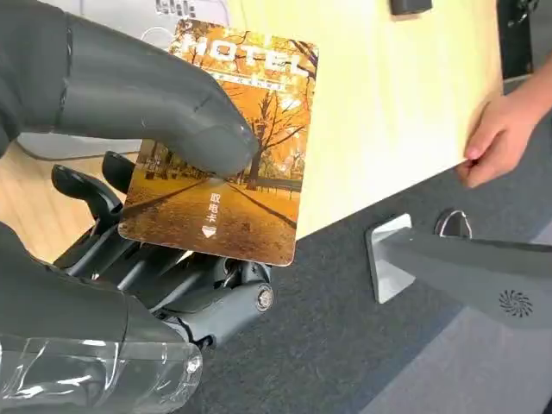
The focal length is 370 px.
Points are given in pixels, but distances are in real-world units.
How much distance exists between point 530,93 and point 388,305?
1.393 m

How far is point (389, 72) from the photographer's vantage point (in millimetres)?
367

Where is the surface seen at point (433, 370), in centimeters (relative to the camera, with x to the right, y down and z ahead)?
(81.3, 85.0, 199.1)

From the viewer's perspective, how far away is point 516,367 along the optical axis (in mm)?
2665

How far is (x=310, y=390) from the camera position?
1.424 meters

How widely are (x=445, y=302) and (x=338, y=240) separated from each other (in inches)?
37.95

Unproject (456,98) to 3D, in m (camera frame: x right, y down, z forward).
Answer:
(0.210, -0.126, 0.453)

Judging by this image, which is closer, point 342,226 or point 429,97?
point 429,97

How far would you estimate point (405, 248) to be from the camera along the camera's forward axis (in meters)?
1.531

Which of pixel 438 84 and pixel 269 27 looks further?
pixel 438 84

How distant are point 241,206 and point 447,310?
2.267 meters

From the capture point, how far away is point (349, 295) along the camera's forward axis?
5.128 ft

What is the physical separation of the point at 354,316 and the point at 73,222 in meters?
1.519

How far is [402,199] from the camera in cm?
175.5

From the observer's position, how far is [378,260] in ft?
5.327

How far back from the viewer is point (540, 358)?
115.74 inches

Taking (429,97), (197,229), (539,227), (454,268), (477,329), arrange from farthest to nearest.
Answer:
(539,227) > (477,329) > (454,268) > (429,97) > (197,229)

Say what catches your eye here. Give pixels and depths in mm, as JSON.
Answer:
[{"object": "hotel card", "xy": [258, 200], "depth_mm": 122}]
